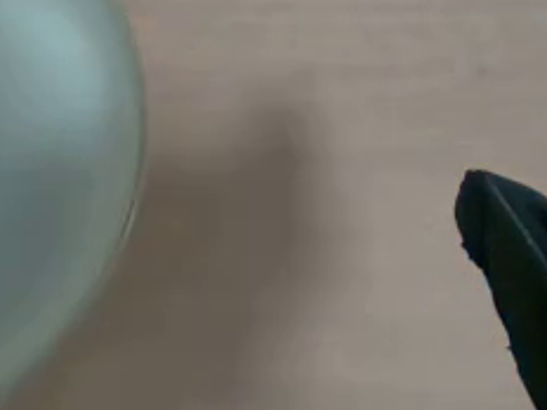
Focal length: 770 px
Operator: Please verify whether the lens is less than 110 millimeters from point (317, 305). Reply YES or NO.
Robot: NO.
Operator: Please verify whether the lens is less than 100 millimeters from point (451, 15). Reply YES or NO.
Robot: NO.
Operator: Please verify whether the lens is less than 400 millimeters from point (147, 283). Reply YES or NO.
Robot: YES.
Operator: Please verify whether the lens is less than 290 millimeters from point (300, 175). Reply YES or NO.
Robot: YES.
